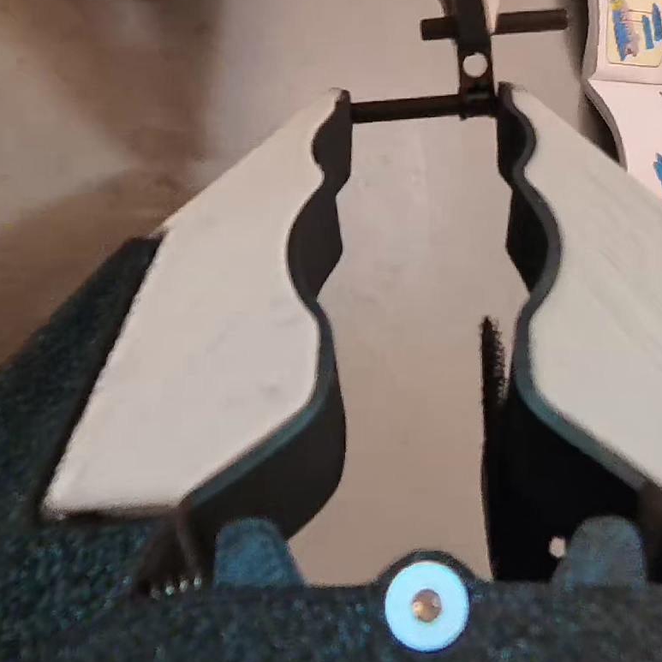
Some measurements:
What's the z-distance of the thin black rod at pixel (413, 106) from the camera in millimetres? 137
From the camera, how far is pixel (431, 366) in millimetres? 221
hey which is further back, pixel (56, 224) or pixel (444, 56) pixel (444, 56)
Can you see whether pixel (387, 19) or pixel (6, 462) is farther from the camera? pixel (387, 19)
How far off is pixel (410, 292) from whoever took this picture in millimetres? 217
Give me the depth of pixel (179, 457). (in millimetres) 74
